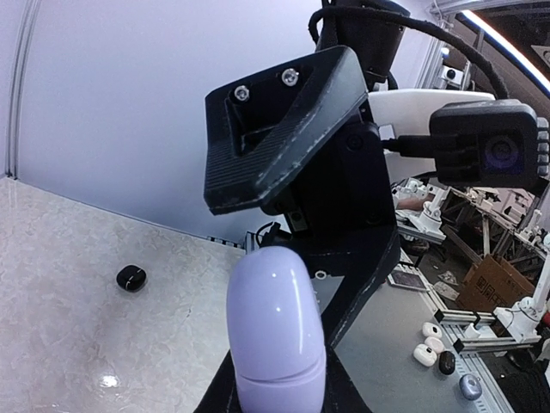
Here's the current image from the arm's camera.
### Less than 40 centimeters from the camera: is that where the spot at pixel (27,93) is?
No

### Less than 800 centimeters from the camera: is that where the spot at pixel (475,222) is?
Yes

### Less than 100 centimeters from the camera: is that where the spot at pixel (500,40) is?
No

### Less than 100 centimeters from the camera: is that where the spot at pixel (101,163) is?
Yes

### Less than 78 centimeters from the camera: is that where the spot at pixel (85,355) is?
Yes

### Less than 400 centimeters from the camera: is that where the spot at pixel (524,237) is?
Yes

